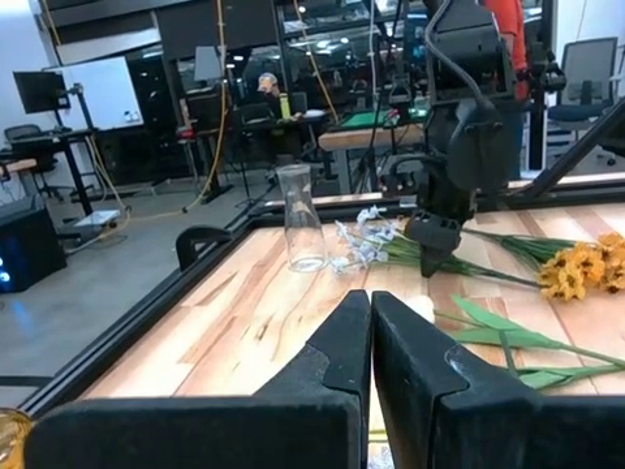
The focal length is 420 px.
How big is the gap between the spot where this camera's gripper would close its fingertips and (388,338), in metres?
0.027

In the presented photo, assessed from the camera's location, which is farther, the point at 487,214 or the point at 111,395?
the point at 487,214

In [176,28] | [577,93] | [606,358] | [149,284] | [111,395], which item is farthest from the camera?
[176,28]

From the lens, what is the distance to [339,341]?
75mm

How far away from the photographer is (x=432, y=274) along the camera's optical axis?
0.532 meters

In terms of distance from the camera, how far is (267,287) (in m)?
0.577

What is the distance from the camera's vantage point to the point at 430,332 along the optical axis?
7.8 cm

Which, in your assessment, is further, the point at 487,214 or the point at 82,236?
the point at 82,236

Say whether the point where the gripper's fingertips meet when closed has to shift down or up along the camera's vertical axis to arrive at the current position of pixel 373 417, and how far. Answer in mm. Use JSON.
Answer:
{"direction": "down", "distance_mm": 121}

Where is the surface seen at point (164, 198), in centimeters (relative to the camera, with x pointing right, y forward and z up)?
(-192.9, 560.7, 46.9)

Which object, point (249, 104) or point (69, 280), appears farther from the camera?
point (249, 104)

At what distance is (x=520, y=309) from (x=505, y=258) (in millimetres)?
127

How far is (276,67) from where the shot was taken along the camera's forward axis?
15.513 feet

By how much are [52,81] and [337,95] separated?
2776 millimetres

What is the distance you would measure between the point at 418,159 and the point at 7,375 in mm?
2579

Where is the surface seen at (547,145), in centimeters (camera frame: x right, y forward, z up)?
(214.6, 374.7, 81.4)

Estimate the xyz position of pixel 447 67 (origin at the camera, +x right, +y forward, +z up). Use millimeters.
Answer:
(131, 404, 162)

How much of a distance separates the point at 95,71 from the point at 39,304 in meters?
3.307

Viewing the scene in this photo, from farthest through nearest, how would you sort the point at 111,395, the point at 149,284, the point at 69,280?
the point at 69,280 > the point at 149,284 > the point at 111,395

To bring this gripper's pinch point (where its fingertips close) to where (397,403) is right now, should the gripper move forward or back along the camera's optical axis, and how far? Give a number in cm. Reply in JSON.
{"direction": "back", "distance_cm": 3.2}

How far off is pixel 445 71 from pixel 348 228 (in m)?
0.373

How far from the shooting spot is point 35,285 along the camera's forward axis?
11.161 ft

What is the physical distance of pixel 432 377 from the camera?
0.205ft

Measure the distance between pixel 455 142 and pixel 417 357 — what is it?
13.24 inches

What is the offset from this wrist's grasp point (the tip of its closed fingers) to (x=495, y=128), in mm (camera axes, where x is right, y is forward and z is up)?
(145, 253, 113)

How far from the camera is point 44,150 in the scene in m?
3.996

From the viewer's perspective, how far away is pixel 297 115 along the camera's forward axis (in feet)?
14.635
